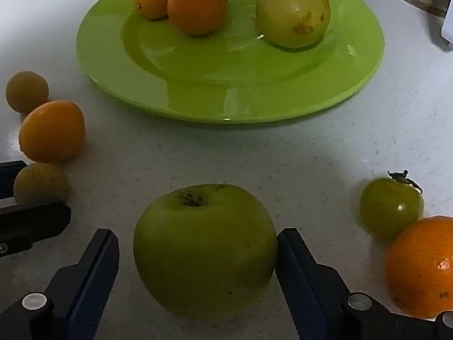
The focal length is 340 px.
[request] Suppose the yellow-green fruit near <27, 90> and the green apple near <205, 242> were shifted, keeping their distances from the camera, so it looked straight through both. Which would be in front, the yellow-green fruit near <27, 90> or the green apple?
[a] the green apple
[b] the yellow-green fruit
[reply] [a]
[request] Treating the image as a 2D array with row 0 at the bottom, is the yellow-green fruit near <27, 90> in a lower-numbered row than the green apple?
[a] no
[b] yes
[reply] [a]
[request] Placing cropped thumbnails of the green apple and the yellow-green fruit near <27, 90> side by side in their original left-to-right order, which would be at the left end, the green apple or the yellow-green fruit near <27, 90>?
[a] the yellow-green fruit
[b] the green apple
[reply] [a]
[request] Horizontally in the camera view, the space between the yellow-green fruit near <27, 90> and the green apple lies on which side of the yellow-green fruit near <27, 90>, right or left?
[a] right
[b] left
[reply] [a]
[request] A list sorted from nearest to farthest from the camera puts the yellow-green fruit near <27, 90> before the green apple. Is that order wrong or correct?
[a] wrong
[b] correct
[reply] [a]
